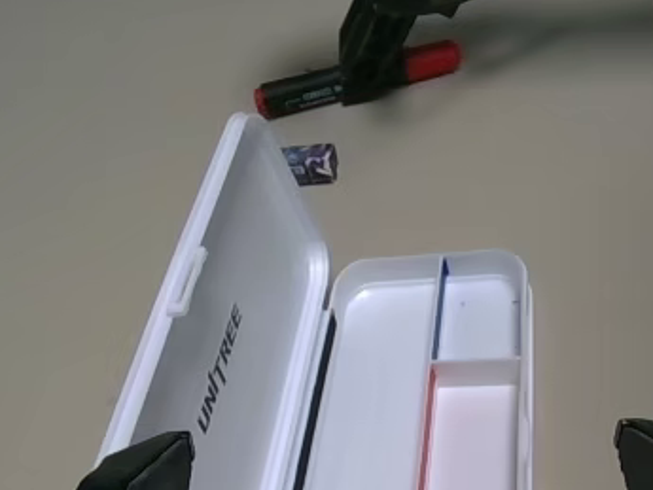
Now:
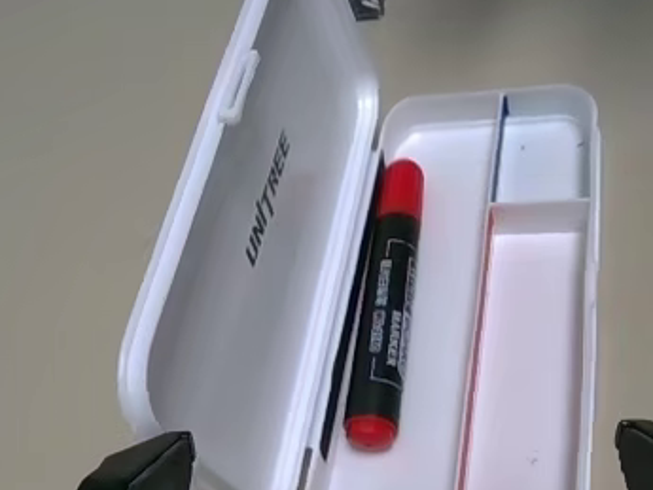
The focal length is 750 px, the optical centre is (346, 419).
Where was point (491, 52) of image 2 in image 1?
[433, 214]
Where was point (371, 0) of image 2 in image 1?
[325, 168]
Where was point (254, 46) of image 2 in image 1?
[203, 242]
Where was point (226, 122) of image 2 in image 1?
[174, 315]
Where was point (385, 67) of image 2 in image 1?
[337, 228]
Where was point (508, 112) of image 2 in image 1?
[448, 272]
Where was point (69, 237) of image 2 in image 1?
[40, 391]
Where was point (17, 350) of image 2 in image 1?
out of view
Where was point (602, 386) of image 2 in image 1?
out of view
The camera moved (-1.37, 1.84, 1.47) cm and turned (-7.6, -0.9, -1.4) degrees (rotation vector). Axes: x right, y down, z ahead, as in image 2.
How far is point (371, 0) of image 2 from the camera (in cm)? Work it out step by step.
Match in image 1: (325, 168)
Lens distortion: small
Without the rotation = (325, 168) rotated by (7.6, 0.9, 1.4) degrees = (344, 51)
Disparity in y = 51 - 0 = 51 px
Pixels from centre = 51 - 419 = -368 px
Depth = (focal length * move down - pixels from centre * move ahead) / disparity = (750 * 1.84 - (-368) * 1.47) / 51 = (1380 - (-540.96)) / 51 = 1920.96 / 51 = 37.7 cm
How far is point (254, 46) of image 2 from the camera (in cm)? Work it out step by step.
Match in image 1: (203, 242)
Lens distortion: small
Without the rotation = (203, 242) rotated by (7.6, 0.9, 1.4) degrees = (215, 130)
Disparity in y = 130 - 46 = 84 px
Pixels from centre = 130 - 419 = -289 px
Depth = (focal length * move down - pixels from centre * move ahead) / disparity = (750 * 1.84 - (-289) * 1.47) / 84 = (1380 - (-424.83)) / 84 = 1804.83 / 84 = 21.5 cm
